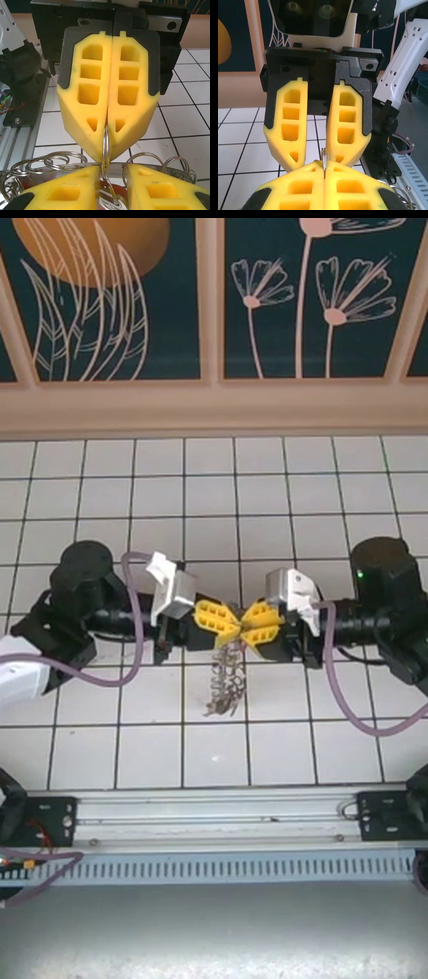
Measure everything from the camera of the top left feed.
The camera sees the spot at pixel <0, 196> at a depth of 31.4 cm.
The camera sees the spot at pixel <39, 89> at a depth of 49.5 cm.
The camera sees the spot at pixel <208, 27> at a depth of 71.4 cm.
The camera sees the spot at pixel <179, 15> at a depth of 12.1 cm.
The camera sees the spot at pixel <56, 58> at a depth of 13.9 cm.
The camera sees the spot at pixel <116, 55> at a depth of 9.4 cm.
